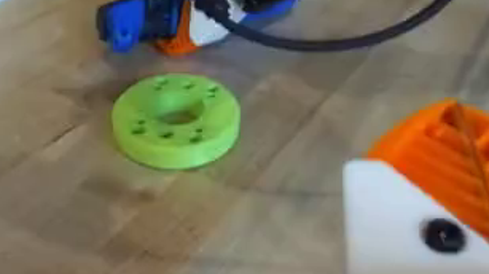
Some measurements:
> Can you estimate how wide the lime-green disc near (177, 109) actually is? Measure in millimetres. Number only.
86
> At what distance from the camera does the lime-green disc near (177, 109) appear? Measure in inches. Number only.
16.9
